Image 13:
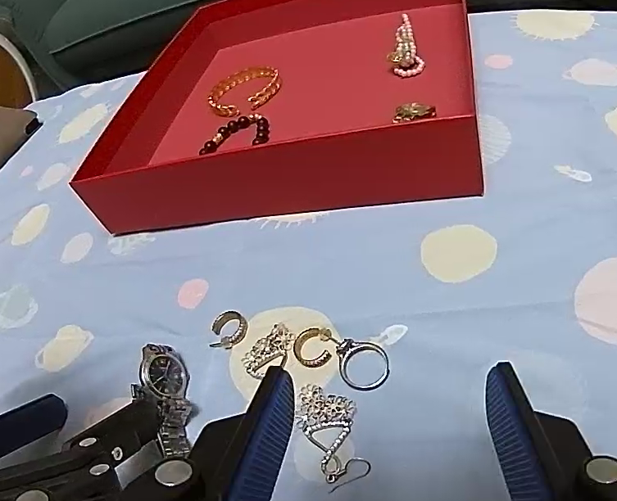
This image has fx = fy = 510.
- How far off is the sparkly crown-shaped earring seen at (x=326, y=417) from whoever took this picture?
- The sparkly crown-shaped earring seen at (x=326, y=417) sits about 19.2 centimeters away.
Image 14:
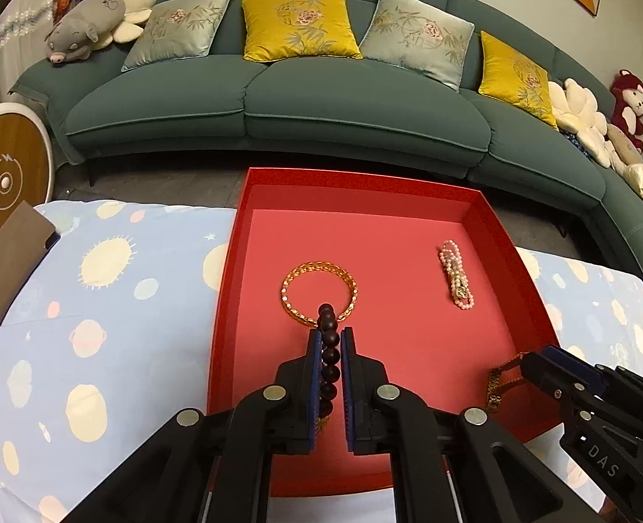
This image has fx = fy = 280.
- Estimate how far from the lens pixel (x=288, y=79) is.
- 64.4 centimeters or so.
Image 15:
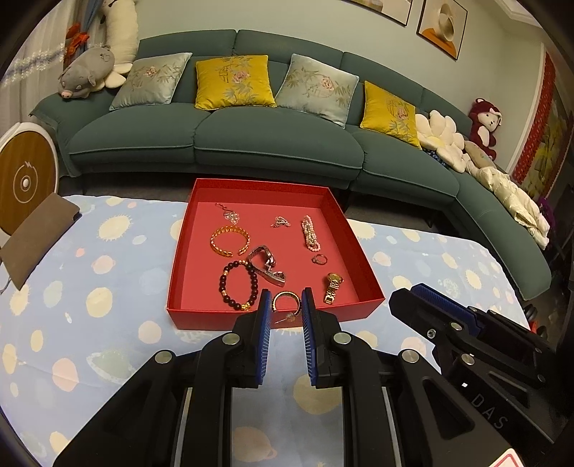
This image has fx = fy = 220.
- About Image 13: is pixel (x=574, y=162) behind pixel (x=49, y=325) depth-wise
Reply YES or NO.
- NO
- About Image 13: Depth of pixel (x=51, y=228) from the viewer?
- Its depth is about 36.2 centimeters.
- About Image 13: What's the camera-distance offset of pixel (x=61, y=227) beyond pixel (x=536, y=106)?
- Pixel (x=61, y=227) is farther by 9.4 centimeters.
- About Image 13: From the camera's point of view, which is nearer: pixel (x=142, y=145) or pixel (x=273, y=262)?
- Pixel (x=273, y=262), it seems.
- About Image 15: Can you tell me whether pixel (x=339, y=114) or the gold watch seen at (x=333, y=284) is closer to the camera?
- The closer one is the gold watch seen at (x=333, y=284).
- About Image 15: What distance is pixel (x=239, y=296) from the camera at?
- 26.1 centimeters.
